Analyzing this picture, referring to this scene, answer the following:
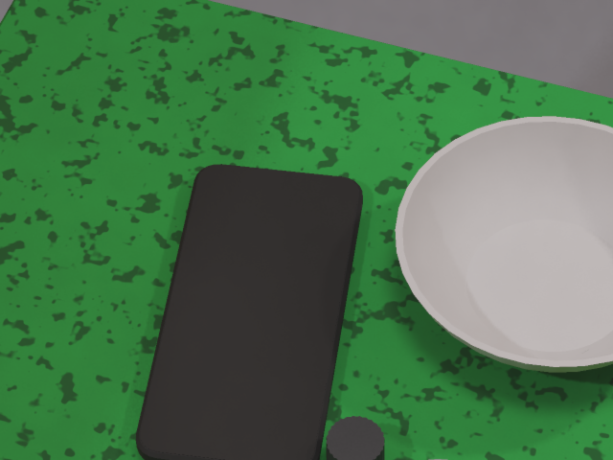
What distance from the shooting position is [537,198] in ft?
3.22

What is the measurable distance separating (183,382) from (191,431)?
0.079 feet

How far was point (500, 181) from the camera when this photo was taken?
0.98 m

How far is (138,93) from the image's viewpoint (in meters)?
1.03

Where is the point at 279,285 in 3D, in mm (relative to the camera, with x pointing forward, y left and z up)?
(956, 12, -23)

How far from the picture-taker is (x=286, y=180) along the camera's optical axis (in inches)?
39.01

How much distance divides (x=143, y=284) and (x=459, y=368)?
0.14 meters

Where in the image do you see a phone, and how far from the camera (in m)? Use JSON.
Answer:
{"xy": [252, 317], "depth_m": 0.945}

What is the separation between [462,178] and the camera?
3.183 ft

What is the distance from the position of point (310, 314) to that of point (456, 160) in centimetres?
9.2

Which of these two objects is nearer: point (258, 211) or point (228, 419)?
point (228, 419)

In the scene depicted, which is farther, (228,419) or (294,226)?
(294,226)

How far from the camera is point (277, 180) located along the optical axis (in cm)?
99.1

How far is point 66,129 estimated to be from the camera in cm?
102.2

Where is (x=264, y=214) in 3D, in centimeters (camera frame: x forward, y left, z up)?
(97.9, 1.8, 0.7)

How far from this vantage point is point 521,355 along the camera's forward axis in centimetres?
93.0

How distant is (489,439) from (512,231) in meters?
0.10
